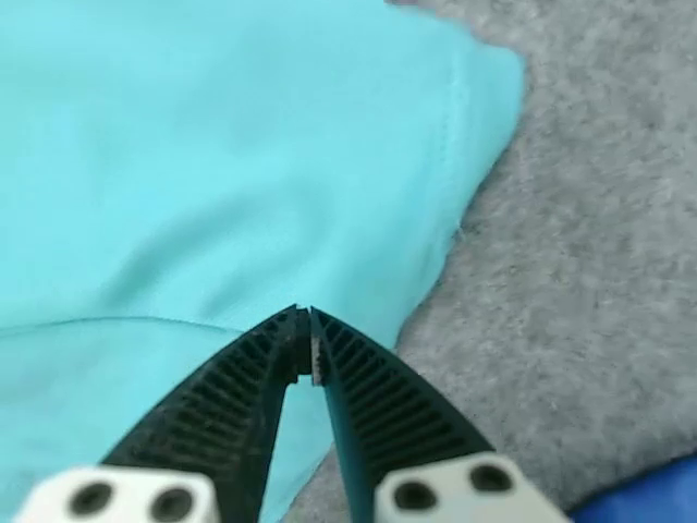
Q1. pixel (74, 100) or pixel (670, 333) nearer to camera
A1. Pretty sure it's pixel (74, 100).

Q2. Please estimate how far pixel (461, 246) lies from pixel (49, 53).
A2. Looks like 14.5 cm.

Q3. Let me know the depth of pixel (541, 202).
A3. Its depth is about 17.9 cm.

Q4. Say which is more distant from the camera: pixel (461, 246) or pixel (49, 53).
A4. Pixel (461, 246) sits farther back.

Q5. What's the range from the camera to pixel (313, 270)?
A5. Somewhere near 16.7 cm.

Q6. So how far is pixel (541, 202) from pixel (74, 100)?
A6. Roughly 15.8 cm in a straight line.

